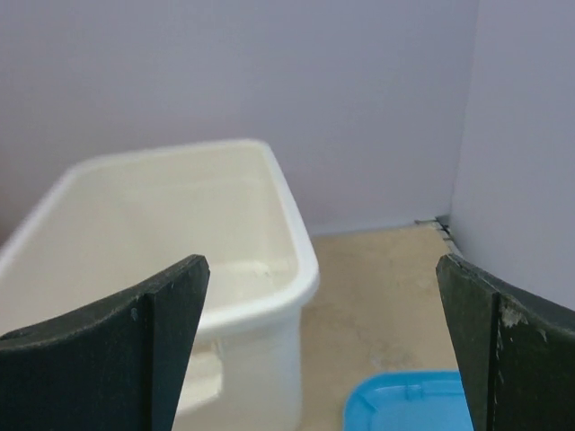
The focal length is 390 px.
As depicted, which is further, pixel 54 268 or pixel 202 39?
pixel 202 39

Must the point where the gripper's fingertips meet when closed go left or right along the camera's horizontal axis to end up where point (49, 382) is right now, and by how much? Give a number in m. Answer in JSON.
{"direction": "left", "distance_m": 0.054}

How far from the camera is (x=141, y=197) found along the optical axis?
513 millimetres

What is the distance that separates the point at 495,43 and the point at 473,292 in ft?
1.59

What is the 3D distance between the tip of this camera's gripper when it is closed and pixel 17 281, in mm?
266

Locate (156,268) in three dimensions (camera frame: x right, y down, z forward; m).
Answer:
(-0.180, 0.073, 0.558)

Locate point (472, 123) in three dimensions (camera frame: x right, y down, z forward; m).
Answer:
(0.273, -0.136, 0.550)

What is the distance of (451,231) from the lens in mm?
649

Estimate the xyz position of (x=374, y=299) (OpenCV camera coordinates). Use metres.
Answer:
(0.110, 0.106, 0.482)

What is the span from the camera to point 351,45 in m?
0.52

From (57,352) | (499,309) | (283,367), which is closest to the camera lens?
(57,352)

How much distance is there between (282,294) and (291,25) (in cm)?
39.5

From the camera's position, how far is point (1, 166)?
578 millimetres

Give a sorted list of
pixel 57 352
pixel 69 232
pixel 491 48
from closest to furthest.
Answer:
pixel 57 352 < pixel 69 232 < pixel 491 48

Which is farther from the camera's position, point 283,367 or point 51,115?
point 51,115

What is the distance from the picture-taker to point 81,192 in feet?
1.46

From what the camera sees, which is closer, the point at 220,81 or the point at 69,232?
the point at 69,232

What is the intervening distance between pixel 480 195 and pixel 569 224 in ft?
0.61

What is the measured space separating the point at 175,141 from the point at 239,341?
395mm

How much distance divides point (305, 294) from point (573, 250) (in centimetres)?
29.6

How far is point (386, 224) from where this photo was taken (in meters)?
0.66

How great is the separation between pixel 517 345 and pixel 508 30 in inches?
19.10

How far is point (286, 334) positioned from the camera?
0.26 metres

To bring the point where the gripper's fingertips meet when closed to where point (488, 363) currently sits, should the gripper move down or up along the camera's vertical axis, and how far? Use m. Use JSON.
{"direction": "down", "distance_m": 0.022}

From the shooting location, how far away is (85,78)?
526mm

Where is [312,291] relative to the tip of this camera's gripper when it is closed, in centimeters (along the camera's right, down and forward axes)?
(0.3, 3.1, 9.9)

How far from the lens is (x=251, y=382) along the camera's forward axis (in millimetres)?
274
